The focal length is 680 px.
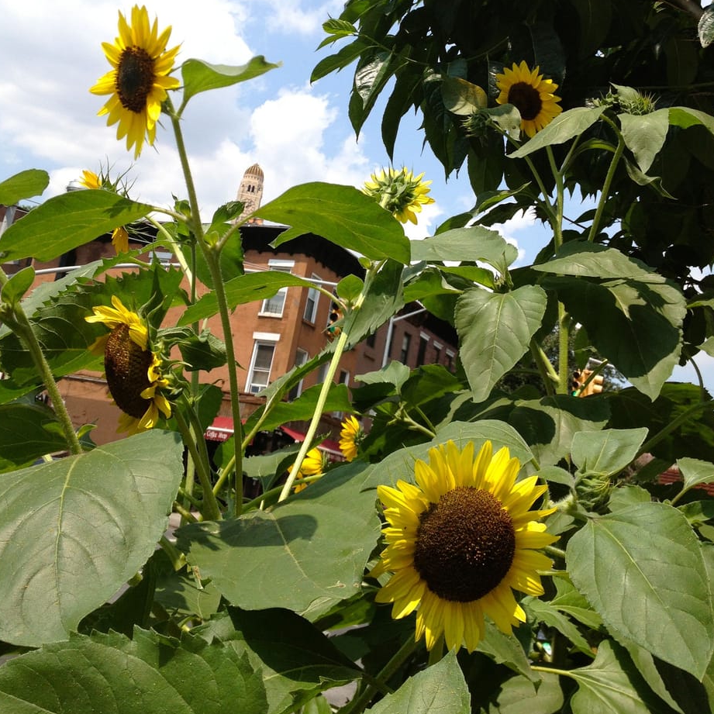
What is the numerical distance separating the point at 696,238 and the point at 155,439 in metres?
1.32

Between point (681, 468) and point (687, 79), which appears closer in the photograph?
point (681, 468)

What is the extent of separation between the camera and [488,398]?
89cm

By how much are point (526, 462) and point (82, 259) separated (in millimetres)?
20922

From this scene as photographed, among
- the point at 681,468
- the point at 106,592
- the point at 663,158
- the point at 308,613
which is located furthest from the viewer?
the point at 663,158

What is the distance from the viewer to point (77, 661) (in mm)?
395

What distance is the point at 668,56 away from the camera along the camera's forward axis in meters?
1.42

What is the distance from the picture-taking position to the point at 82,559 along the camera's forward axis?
44cm

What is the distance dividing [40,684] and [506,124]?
3.58ft

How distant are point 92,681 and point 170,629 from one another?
8.4 inches

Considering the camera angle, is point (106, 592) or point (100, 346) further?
point (100, 346)

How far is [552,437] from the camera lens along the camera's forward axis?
0.79m

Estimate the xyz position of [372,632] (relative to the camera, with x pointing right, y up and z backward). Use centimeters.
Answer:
(2, -29, -71)

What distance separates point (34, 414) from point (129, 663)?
332 mm

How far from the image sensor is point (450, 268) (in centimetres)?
86

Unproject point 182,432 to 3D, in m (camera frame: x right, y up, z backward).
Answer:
(-0.16, -0.07, -0.62)

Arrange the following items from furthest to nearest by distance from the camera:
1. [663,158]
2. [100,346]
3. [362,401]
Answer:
1. [663,158]
2. [362,401]
3. [100,346]

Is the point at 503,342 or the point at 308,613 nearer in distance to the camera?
the point at 308,613

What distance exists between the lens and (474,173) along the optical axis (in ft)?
5.45

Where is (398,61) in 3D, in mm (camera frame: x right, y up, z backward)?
(95, 685, -1571)

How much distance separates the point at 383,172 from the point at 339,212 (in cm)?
54

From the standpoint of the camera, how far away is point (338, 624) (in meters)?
0.71

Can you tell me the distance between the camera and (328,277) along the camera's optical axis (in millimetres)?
19665
